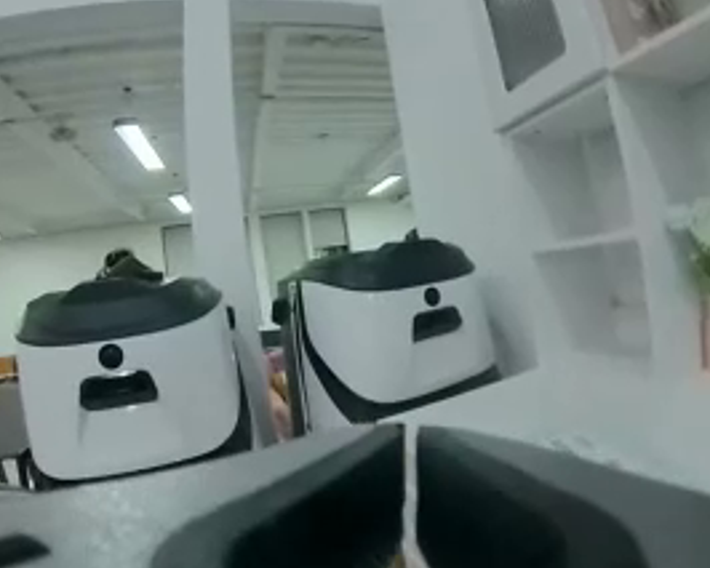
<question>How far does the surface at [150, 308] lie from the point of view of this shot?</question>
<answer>Roughly 88.3 cm from the viewpoint.</answer>
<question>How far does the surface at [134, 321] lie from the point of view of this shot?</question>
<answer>Roughly 85.4 cm from the viewpoint.</answer>
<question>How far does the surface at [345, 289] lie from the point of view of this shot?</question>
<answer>Roughly 106.3 cm from the viewpoint.</answer>
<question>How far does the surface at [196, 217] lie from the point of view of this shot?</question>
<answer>Roughly 157.1 cm from the viewpoint.</answer>
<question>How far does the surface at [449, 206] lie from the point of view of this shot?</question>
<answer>Roughly 143.9 cm from the viewpoint.</answer>
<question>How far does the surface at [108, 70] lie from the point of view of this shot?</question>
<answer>Roughly 224.7 cm from the viewpoint.</answer>
